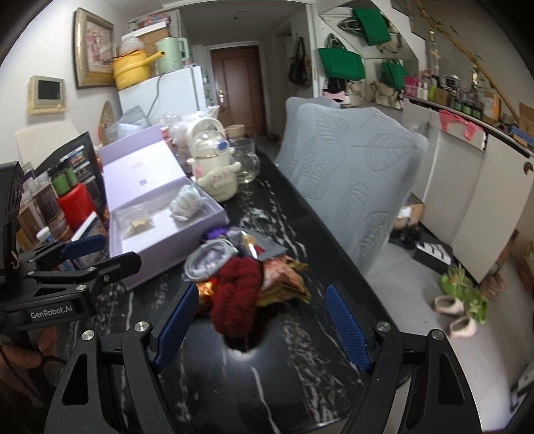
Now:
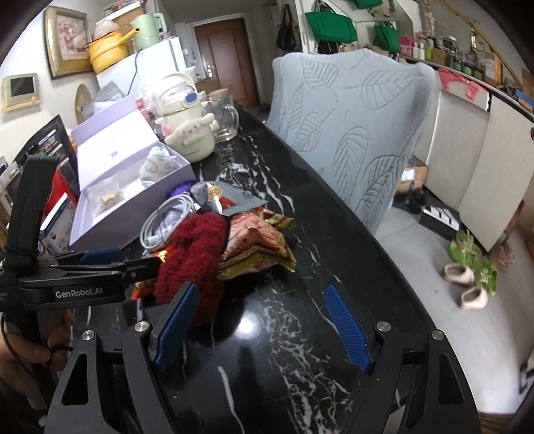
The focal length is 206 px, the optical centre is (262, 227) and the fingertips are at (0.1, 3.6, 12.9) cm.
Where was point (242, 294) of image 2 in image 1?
[268, 316]
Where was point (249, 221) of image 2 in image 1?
[279, 267]
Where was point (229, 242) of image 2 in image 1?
[265, 281]
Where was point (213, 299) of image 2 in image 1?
[251, 320]
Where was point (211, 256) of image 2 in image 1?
[254, 291]
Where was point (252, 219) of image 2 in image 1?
[282, 266]
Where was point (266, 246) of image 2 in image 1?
[290, 284]
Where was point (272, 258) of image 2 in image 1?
[292, 293]
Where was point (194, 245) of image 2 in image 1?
[241, 282]
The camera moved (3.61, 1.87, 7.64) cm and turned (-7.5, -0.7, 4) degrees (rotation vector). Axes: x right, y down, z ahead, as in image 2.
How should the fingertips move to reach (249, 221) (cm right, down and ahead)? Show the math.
In image 1: (279, 267)
Lens distortion: small
With the camera's turn undone = (279, 267) rotated by (7.5, 0.7, -4) degrees = (283, 238)
Shift in x = 283 - 249 = 34 px
Pixels from centre = 283 - 262 = 21 px
Depth = (focal length * move right - pixels from centre * move ahead) / shift = (206 * 3.61 - 21 * 7.64) / 34 = (743.66 - 160.44) / 34 = 583.22 / 34 = 17.2 cm
Right of the camera = (x - centre x) * depth / focal length = (249 - 262) * 17.2 / 206 = -1.1 cm
Down from the camera = (y - centre y) * depth / focal length = (221 - 227) * 17.2 / 206 = -0.5 cm
Offset = (right, down, depth) - fingertips = (-1.1, -0.5, 17.2) - (0.1, 3.6, 12.9) = (-1.2, -4.1, 4.3) cm
Between the fingers? no
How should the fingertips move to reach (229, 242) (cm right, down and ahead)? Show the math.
In image 1: (265, 281)
Lens distortion: small
With the camera's turn undone = (265, 281) rotated by (7.5, 0.7, -4) degrees = (270, 253)
Shift in x = 270 - 229 = 41 px
Pixels from centre = 270 - 262 = 8 px
Depth = (focal length * move right - pixels from centre * move ahead) / shift = (206 * 3.61 - 8 * 7.64) / 41 = (743.66 - 61.12) / 41 = 682.54 / 41 = 16.6 cm
Right of the camera = (x - centre x) * depth / focal length = (229 - 262) * 16.6 / 206 = -2.7 cm
Down from the camera = (y - centre y) * depth / focal length = (242 - 227) * 16.6 / 206 = 1.2 cm
Offset = (right, down, depth) - fingertips = (-2.7, 1.2, 16.6) - (0.1, 3.6, 12.9) = (-2.8, -2.4, 3.7) cm
Between the fingers? no
